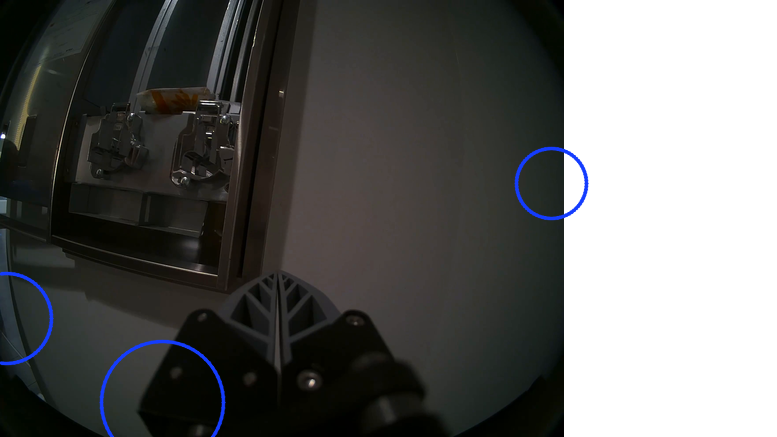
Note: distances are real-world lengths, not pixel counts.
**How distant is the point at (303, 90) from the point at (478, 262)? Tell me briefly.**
Somewhere around 33.1 cm.

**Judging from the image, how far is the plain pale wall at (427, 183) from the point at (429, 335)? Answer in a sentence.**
My estimate is 20.6 cm.

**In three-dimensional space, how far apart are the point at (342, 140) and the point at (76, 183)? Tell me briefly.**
Approximately 36.6 cm.

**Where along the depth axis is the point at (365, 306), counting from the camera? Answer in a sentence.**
I'd estimate 26.2 cm.

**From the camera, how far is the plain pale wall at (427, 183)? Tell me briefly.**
Close to 25.4 cm.

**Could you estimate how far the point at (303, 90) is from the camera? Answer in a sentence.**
That's 26.4 cm.

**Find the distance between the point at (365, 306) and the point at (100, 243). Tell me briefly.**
approx 34.5 cm

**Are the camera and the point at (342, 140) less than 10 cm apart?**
no

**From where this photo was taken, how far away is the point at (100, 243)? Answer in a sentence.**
It's about 24.3 cm away.

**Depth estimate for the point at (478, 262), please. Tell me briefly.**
Depth: 25.0 cm.

